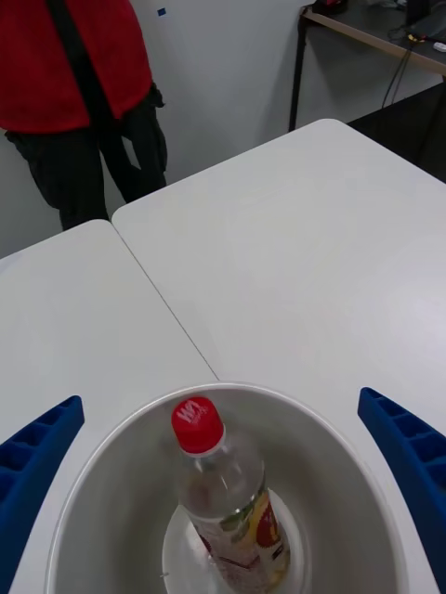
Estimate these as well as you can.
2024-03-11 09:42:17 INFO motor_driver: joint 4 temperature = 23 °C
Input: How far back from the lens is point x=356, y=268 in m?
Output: 0.614 m.
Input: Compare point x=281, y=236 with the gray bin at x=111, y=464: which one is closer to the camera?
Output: The gray bin at x=111, y=464.
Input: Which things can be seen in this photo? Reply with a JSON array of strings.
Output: ["bottle", "round white container", "white tabletop", "blue gripper fingers", "person", "desk in the background", "cables"]
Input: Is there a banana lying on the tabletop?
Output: No, there is no banana on the tabletop.
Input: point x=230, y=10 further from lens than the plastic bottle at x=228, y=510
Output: Yes.
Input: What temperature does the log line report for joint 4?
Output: 23 °C
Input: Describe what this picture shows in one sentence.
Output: A bottle with a red cap stands inside a round white container between two blue gripper fingers, with a white tabletop beyond and a person in red and dark trousers standing at its far side.
